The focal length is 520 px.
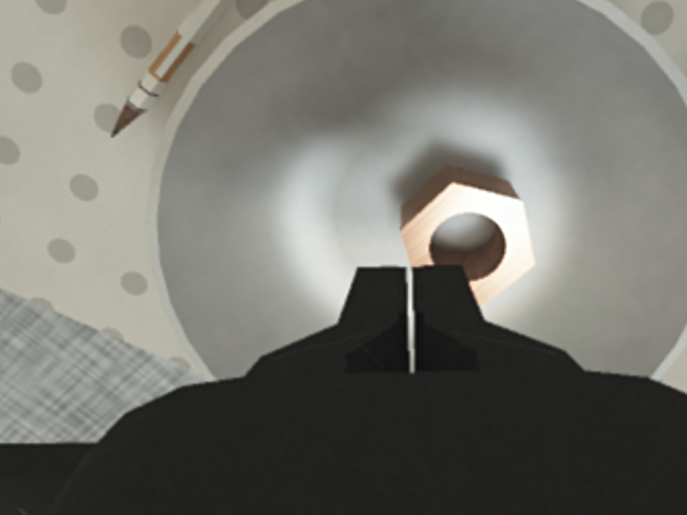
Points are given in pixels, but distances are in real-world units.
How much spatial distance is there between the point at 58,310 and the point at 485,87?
184 mm

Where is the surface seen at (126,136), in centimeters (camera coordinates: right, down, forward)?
(-7.4, -4.3, 18.3)

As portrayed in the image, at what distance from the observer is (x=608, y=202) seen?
0.530 ft

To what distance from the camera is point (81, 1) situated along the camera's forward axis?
164mm

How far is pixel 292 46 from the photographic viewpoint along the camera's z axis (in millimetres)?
140

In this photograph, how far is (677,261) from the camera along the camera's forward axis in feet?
0.49

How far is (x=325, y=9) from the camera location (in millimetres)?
129

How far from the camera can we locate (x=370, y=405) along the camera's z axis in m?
0.05

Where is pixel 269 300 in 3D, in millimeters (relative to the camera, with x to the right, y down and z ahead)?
(-25, 14, 191)

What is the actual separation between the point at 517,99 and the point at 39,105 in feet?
0.53

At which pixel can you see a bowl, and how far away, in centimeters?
[409, 103], 16.2 centimeters

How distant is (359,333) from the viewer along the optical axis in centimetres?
9.1

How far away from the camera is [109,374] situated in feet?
0.76

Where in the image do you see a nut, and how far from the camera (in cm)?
(470, 195), 15.4 cm
